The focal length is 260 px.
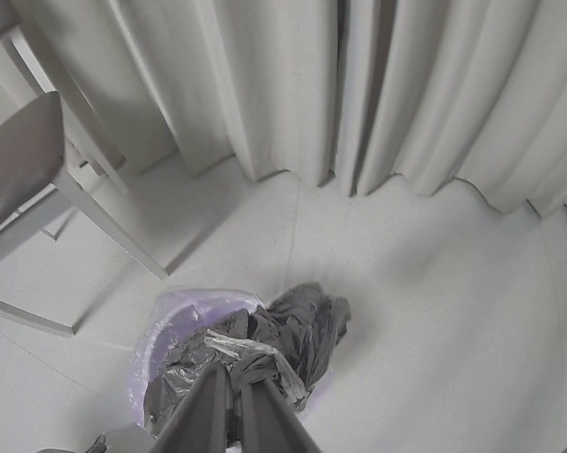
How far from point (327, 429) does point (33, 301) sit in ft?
3.021

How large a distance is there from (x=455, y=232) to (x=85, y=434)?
1102 millimetres

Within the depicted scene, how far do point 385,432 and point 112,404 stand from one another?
0.624m

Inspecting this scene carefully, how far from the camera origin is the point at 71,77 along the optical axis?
472mm

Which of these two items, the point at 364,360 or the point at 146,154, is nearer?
the point at 364,360

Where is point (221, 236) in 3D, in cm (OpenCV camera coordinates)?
(-16.8, 2.6, 70.3)

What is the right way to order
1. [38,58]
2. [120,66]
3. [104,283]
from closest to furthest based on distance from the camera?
[38,58] < [120,66] < [104,283]

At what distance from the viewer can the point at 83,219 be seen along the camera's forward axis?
29.54 inches

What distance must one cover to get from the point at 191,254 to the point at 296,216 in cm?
30.5

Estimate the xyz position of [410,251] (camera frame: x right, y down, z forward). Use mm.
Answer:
(329, 63, 665)

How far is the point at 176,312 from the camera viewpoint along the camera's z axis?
364 millimetres

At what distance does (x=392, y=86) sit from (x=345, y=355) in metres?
0.549

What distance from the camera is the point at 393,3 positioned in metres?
0.332

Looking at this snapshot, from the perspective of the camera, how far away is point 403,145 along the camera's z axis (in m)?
0.658

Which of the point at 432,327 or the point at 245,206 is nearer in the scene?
the point at 432,327

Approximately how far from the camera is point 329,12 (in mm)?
367

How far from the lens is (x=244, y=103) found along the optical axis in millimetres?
548

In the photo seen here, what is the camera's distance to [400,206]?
732 mm

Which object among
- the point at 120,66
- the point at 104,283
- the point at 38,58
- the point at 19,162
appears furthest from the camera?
the point at 104,283

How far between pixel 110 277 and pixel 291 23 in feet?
2.527

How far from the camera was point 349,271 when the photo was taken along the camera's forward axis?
646 millimetres

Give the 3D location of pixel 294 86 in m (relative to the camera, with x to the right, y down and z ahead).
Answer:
(0.032, -0.304, 0.542)

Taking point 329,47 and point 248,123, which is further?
point 248,123
